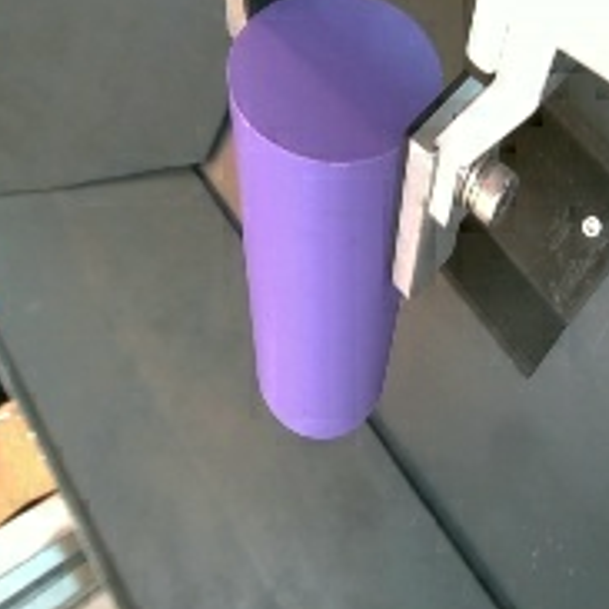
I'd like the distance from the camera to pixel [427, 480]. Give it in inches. 16.1 inches
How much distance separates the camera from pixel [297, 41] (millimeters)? 120 millimeters
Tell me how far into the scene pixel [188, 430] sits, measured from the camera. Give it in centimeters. 41.9 centimeters
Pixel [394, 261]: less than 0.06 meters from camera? no
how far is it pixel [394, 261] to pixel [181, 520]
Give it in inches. 12.8 inches
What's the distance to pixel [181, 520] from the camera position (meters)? 0.399 meters
